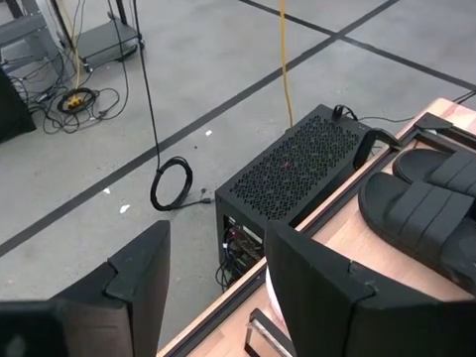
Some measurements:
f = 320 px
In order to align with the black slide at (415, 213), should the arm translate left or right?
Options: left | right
right
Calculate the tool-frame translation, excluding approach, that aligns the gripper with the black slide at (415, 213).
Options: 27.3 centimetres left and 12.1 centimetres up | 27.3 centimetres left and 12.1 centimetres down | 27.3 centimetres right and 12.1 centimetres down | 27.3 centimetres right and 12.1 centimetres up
27.3 centimetres right and 12.1 centimetres down
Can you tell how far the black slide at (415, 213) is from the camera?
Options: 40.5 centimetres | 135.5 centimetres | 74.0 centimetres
40.5 centimetres
